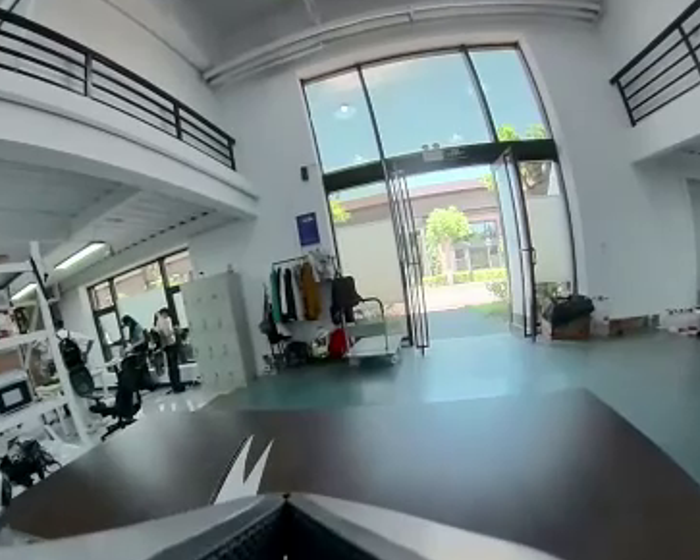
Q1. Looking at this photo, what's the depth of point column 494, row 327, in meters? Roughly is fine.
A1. 4.3

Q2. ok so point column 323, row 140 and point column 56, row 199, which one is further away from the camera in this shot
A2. point column 323, row 140

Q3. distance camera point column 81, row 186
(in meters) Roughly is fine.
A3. 2.2

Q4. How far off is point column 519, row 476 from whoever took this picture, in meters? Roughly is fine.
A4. 0.4

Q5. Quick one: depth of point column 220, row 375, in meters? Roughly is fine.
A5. 3.9

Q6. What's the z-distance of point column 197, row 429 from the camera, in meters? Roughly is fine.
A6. 0.6

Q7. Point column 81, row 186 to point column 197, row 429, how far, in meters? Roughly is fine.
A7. 3.0

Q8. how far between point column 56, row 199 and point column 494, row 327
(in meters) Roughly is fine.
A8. 5.7

